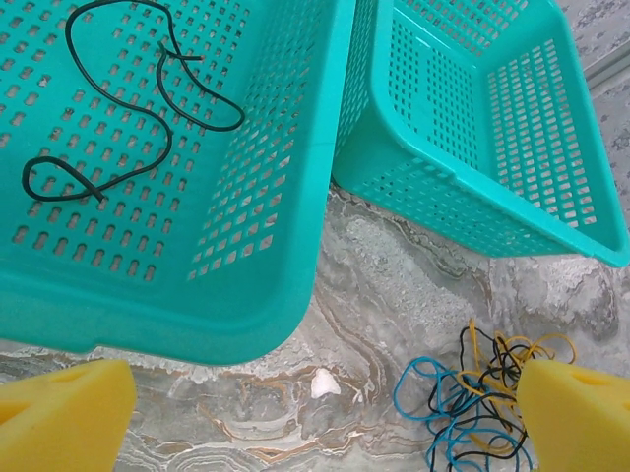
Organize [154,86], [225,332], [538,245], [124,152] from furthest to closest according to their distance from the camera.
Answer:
1. [538,245]
2. [154,86]
3. [124,152]
4. [225,332]

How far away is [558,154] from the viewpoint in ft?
1.235

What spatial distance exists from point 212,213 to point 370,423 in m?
0.169

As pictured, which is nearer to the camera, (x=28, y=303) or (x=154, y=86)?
(x=28, y=303)

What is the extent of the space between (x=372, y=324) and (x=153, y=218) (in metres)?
0.165

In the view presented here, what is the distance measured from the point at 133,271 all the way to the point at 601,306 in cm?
51.8

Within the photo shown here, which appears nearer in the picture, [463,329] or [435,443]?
[435,443]

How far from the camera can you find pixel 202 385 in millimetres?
209

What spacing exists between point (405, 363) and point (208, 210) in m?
0.178

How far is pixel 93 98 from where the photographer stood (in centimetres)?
23.1

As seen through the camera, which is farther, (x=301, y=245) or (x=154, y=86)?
(x=154, y=86)

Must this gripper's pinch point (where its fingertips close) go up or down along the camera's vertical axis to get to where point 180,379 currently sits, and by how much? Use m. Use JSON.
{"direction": "down", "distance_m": 0.041}

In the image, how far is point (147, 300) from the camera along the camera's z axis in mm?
205

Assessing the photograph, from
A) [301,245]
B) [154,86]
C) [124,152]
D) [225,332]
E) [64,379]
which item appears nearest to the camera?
[64,379]

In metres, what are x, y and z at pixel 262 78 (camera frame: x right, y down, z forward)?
(-0.040, -0.110, 0.266)

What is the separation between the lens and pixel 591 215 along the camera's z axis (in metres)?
0.330

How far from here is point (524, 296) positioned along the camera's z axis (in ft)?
1.282

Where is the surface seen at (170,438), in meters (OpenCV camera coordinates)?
(-0.075, 0.102, 0.193)

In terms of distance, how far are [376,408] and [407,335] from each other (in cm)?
6.1

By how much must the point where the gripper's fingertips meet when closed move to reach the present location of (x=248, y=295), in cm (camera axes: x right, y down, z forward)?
(-2.9, -1.3, 5.5)

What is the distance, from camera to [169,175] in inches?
9.49

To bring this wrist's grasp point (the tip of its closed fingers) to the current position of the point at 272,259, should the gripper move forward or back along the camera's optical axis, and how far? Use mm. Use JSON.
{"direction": "forward", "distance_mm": 57}

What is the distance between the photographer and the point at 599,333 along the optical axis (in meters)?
0.440

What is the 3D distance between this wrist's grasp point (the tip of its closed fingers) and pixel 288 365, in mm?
154

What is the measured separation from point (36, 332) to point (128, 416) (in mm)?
33

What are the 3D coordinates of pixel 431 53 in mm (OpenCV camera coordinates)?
(135, -222, 465)

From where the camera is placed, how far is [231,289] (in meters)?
0.163
